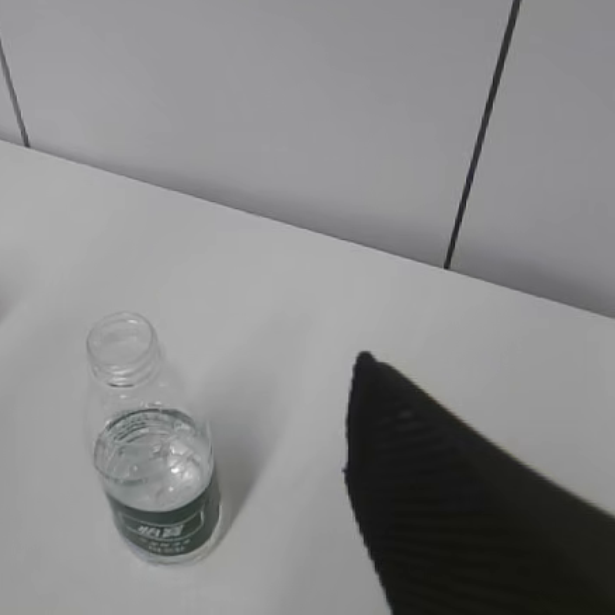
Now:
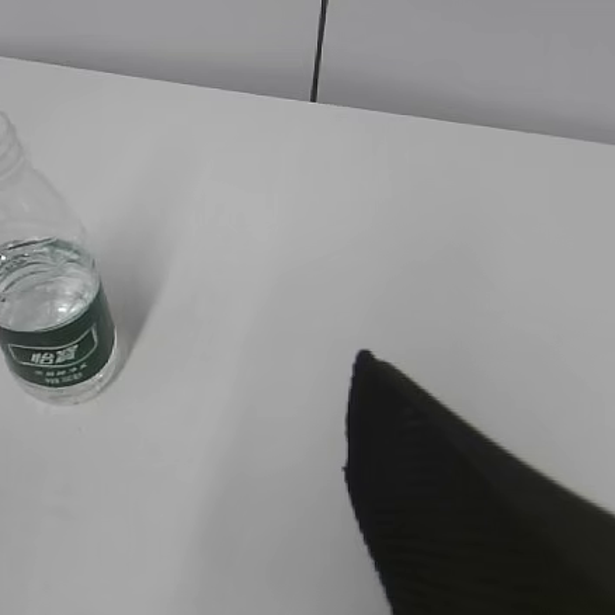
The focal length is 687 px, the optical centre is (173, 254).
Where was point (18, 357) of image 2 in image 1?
[127, 524]
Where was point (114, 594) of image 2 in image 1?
out of view
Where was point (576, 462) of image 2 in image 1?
out of view
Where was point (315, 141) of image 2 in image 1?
[444, 311]
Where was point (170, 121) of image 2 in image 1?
[296, 268]
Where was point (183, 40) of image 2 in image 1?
[318, 188]
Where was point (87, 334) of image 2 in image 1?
[195, 516]
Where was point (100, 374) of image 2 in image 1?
[202, 547]
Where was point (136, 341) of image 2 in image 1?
[240, 509]
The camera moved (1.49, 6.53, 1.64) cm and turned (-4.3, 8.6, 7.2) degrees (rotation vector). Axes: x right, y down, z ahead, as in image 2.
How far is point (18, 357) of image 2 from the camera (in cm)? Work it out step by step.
Same point in image 1: (127, 524)
Lens distortion: small
With the camera's turn undone = (127, 524) rotated by (4.3, -8.6, -7.2) degrees = (56, 480)
Parallax in y = 480 - 357 = 123 px
Pixels from centre = 480 - 254 = 226 px
Depth = (focal length * move down - pixels from centre * move ahead) / parallax = (687 * 6.53 - 226 * 1.64) / 123 = (4486.11 - 370.64) / 123 = 4115.47 / 123 = 33.5 cm
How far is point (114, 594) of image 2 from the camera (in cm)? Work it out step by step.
Same point in image 1: out of view, so can't triangulate
Depth by eye ≈ 31.6 cm
